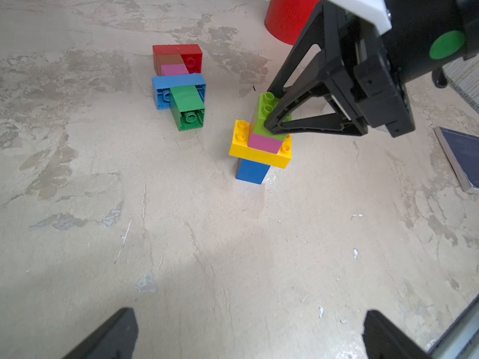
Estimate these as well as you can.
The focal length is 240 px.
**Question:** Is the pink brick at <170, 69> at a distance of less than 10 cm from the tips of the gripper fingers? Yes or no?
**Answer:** No.

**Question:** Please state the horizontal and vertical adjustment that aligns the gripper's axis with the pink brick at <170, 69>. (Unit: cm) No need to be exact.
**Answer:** Left: 10 cm, up: 8 cm.

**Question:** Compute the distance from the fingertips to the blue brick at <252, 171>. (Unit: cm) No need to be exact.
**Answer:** Around 18 cm.

